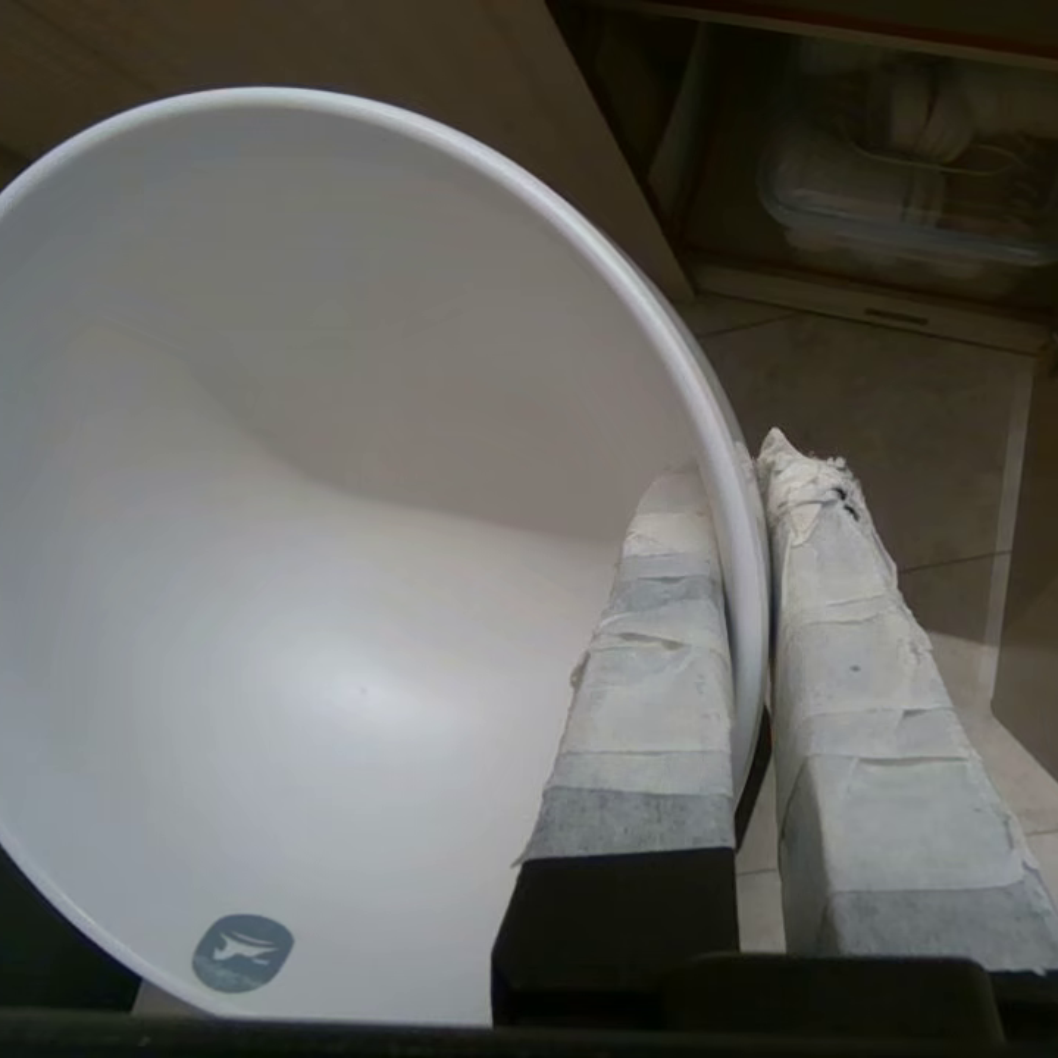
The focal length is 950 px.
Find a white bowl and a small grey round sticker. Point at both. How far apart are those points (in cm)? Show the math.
White bowl: at (304, 387), depth ≈ 15.9 cm
Small grey round sticker: at (240, 957), depth ≈ 13.8 cm
Gap in the image plane ≈ 8.7 cm
Depth gap = 15.9 - 13.8 = 2.1 cm
Distance = sqrt(gap in the image plane^2 + depth gap^2) = sqrt(8.7^2 + 2.1^2) = 8.9 cm
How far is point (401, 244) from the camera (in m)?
0.138
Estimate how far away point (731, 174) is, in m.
1.070
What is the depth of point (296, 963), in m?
0.141
